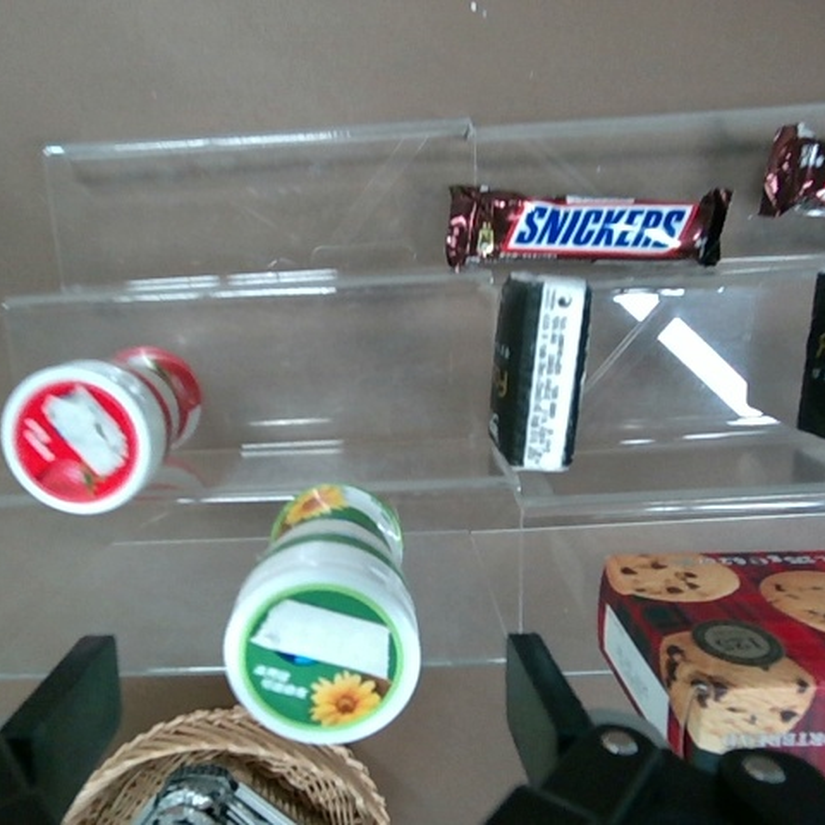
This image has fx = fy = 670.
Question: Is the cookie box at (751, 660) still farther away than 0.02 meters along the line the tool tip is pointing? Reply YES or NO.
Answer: YES.

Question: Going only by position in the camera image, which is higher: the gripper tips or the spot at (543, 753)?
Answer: The gripper tips.

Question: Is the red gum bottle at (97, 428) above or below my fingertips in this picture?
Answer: Above.

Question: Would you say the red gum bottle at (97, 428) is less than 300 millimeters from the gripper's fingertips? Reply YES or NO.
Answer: YES.

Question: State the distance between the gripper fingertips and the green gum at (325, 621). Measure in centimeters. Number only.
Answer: 2.5

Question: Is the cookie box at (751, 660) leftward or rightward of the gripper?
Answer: right

